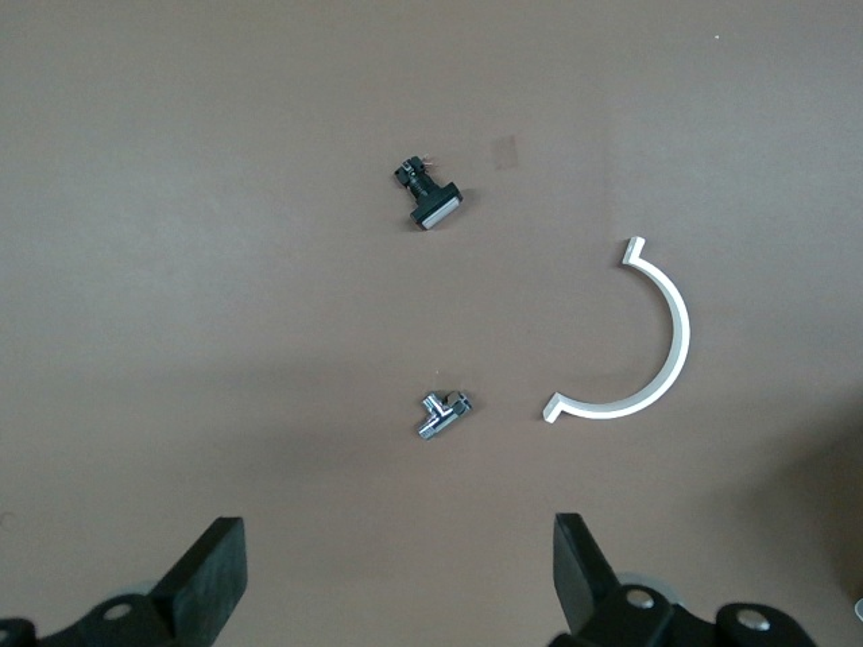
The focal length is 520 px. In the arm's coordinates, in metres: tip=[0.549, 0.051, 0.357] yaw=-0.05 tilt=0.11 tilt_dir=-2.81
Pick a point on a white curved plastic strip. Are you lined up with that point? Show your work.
White curved plastic strip: at (558, 405)
Where the gripper would land: (461, 344)
Error right in the image ≈ 0.093 m
Error up in the image ≈ -0.057 m
Image right, in the arm's axes = (cos(yaw), sin(yaw)) = (cos(-0.05), sin(-0.05)) = (0.999, -0.050)
Image up, in the arm's axes = (-sin(yaw), cos(yaw)) = (0.050, 0.999)
Move = error right × image right + error up × image up = 0.093 × (0.999, -0.050) + (-0.057) × (0.050, 0.999) = (0.090, -0.062) m
Goal = tip + move = (0.549, 0.051) + (0.090, -0.062) = (0.639, -0.011) m
Distance to move = √(0.090² + (-0.062)²) = 0.109 m
Lined up (within 0.02 m)? 0.109 ≥ 0.02, so no
